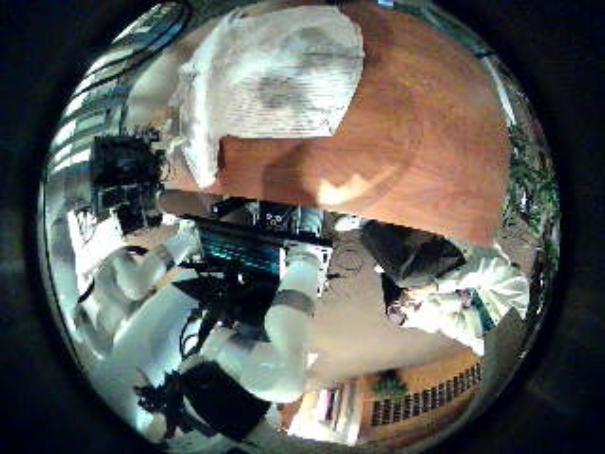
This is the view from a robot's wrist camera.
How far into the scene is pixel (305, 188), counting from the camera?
About 266 millimetres.
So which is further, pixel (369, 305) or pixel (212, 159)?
Pixel (369, 305).
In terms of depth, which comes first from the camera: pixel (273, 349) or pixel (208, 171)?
Pixel (273, 349).
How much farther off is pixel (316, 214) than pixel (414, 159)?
About 533 millimetres.
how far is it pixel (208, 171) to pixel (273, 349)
About 362 millimetres.
